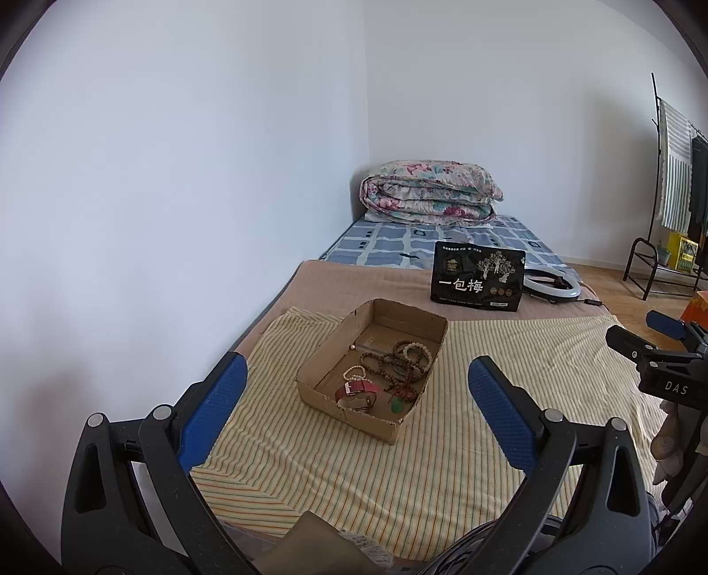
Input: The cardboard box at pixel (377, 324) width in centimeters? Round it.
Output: 18 cm.
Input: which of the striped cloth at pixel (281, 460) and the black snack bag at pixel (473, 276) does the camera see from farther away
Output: The black snack bag.
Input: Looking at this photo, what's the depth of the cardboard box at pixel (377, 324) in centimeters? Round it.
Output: 57 cm.
